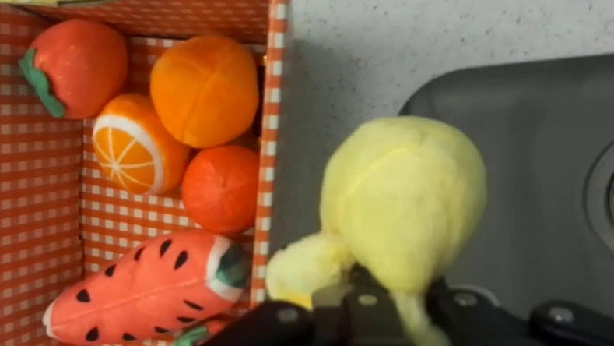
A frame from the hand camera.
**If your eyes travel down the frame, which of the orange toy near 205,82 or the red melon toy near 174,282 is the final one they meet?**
the red melon toy

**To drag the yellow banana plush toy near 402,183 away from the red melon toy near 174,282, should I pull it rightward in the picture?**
yes

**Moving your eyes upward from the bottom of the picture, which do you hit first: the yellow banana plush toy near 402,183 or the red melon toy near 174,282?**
the red melon toy

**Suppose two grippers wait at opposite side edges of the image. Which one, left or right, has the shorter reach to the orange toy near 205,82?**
left

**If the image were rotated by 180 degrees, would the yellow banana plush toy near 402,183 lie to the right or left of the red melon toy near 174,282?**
left

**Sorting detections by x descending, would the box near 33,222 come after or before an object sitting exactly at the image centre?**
after

